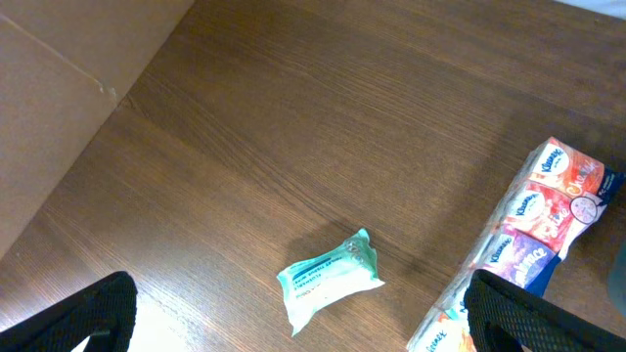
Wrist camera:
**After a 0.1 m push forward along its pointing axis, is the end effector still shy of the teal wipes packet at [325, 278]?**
yes

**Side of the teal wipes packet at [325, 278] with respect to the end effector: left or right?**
right

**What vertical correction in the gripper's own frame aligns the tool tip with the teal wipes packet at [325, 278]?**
down: 0.178 m

